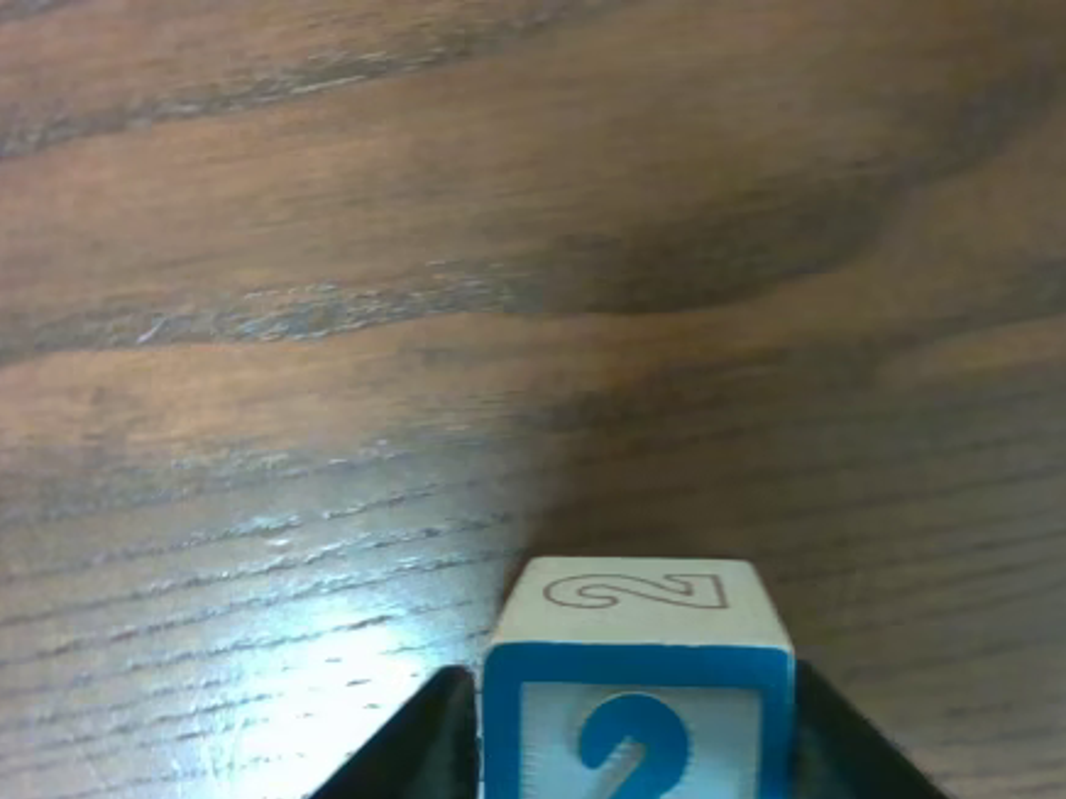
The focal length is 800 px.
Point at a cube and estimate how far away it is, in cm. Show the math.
Pixel: (639, 660)
Edge pixels: (485, 718), (793, 718)
Apparent span = 793 − 485 = 308 px
True span ≈ 3.0 cm
Depth = focal length × true span / apparent span = 800 × 3.0 / 308 = 7.8 cm
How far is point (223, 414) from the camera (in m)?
0.105
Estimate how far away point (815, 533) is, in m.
0.103
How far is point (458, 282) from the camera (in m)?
0.102
